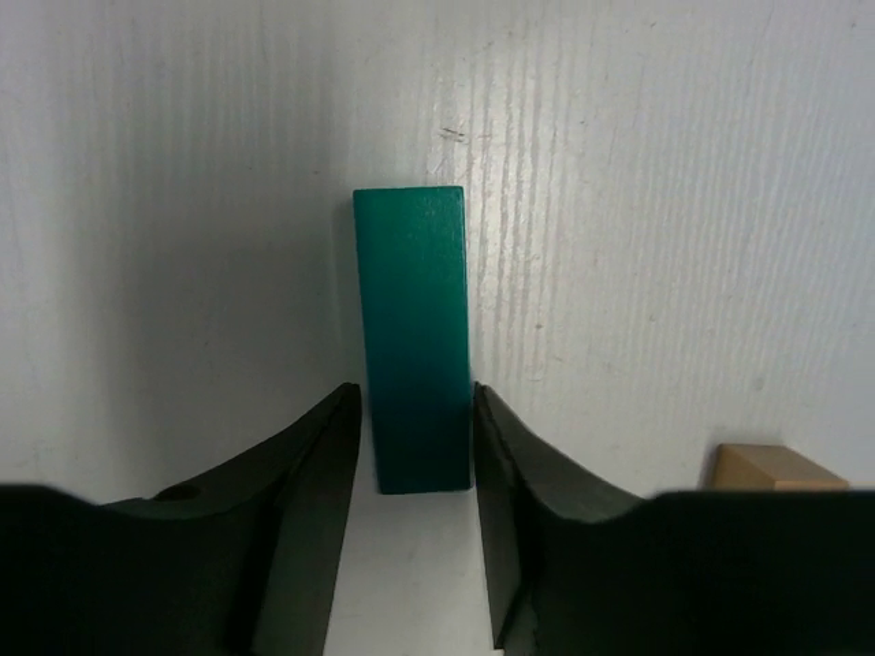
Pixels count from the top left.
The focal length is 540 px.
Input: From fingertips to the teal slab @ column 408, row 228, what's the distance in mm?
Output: 50 mm
